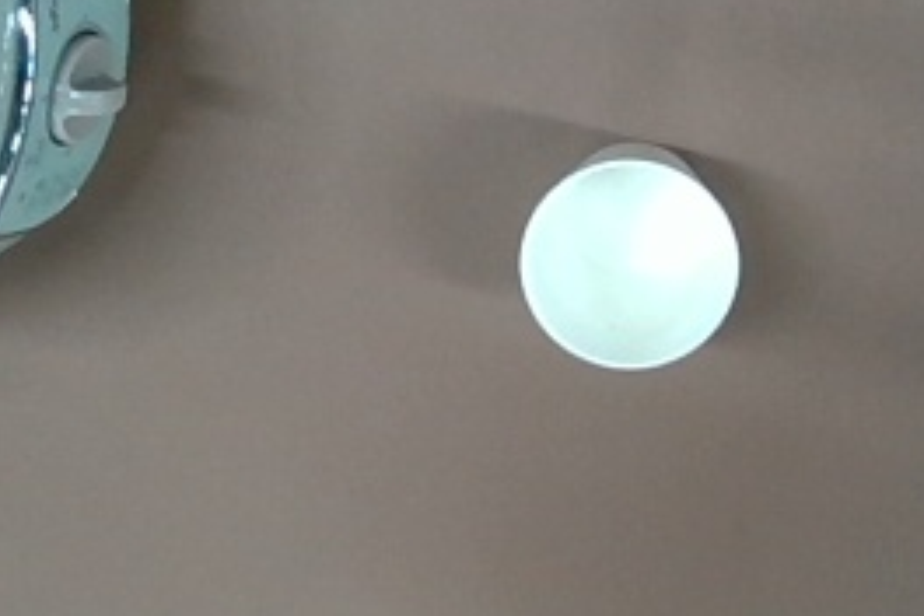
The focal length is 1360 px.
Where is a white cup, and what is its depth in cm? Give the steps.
Location: (631, 243)
Edges: (545, 332), (711, 198)
Span in the image = sqrt((711 - 545)^2 + (332 - 198)^2) = 213 px
Physical span ≈ 7.5 cm
Depth = focal length * physical span / span in the image = 1360 * 7.5 / 213 = 47.9 cm
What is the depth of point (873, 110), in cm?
54.1
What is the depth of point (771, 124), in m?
0.55
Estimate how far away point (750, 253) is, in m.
0.56
